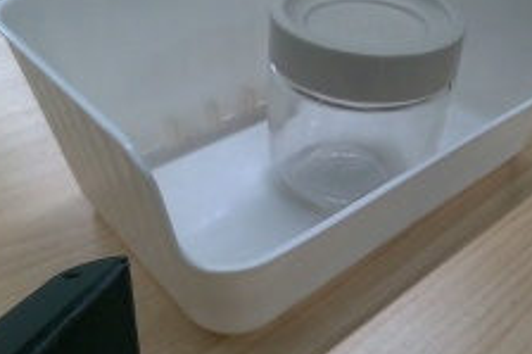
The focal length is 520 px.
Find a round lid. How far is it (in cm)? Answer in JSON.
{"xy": [366, 36], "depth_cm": 20.4}
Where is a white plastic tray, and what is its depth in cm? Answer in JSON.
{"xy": [141, 39], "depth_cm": 24.1}
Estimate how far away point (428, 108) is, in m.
0.203
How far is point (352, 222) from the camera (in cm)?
18.7
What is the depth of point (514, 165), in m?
0.294
